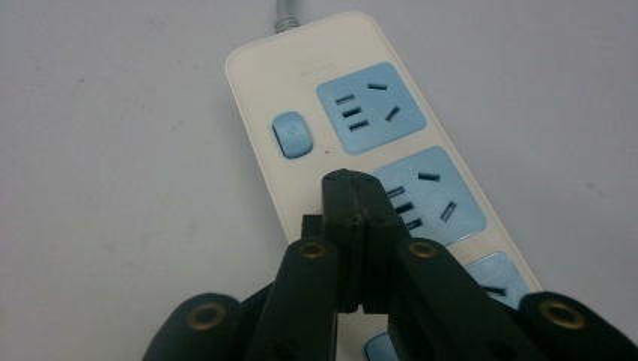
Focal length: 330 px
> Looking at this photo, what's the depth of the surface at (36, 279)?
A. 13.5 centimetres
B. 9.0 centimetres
A
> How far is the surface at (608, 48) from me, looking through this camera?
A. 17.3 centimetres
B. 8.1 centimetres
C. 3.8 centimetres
A
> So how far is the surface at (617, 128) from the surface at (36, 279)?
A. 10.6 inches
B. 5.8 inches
A
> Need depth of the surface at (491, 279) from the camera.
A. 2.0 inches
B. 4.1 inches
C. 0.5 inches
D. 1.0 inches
B
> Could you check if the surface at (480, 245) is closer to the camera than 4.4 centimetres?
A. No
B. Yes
A
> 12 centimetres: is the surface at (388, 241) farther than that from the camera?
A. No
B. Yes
A
